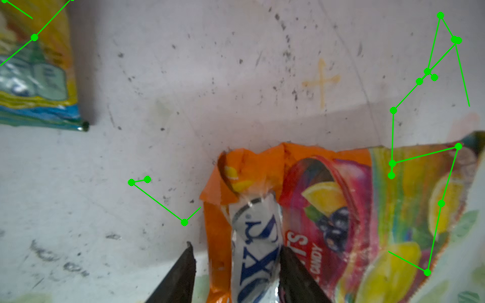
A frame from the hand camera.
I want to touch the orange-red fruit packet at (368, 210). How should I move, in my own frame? right 6.2cm, up 3.3cm, back 0.1cm
